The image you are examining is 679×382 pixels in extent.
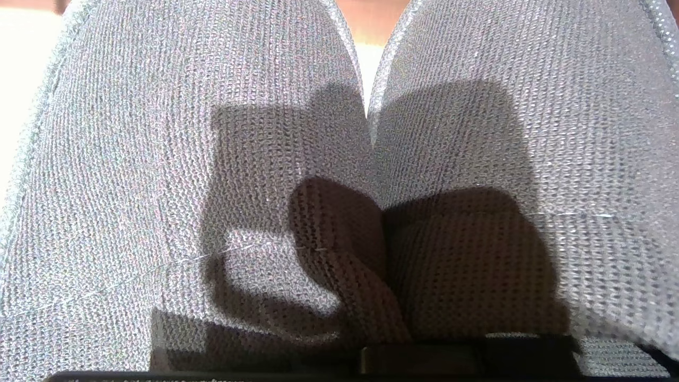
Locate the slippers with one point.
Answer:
(340, 175)

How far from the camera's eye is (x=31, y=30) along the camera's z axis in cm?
51.6

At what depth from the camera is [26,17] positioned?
514 mm

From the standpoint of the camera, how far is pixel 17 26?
51.5 centimetres

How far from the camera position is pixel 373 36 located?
510 millimetres
